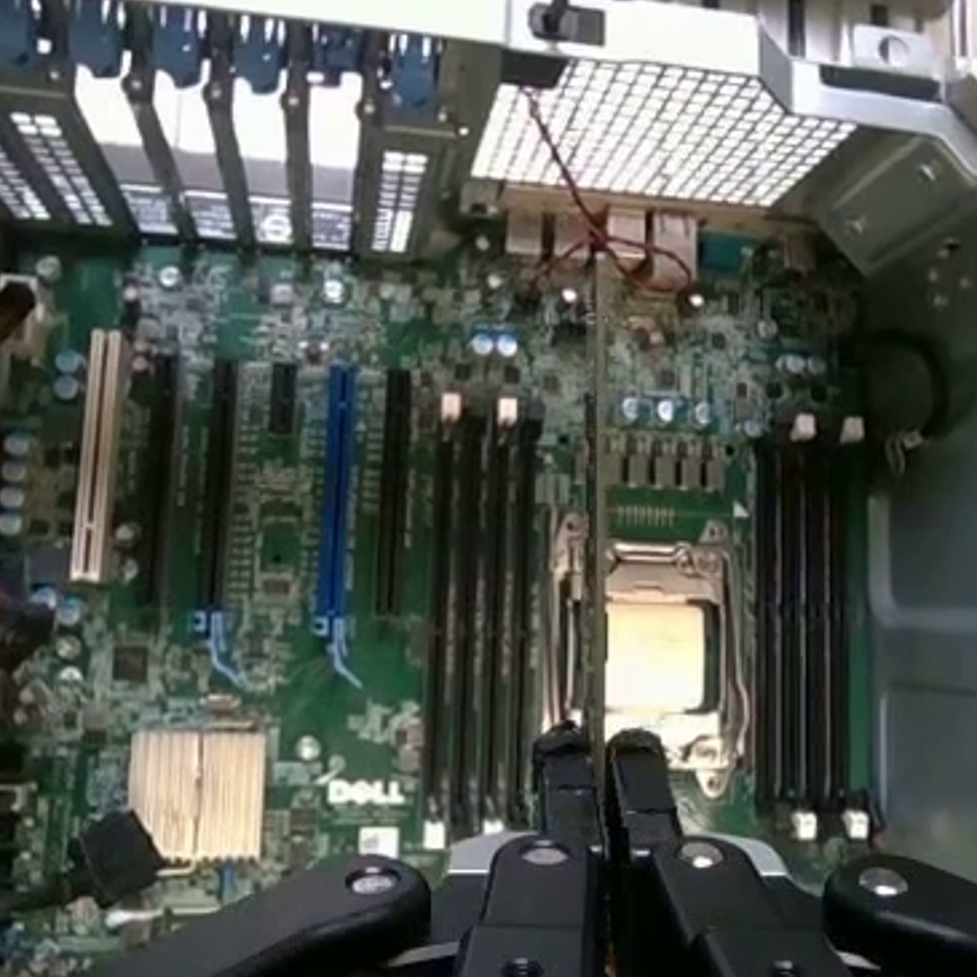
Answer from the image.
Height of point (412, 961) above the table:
276 millimetres.
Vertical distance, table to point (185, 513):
0 millimetres.
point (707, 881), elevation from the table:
274 millimetres.
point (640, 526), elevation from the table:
0 millimetres.
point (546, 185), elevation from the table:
45 millimetres.
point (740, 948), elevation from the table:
291 millimetres.
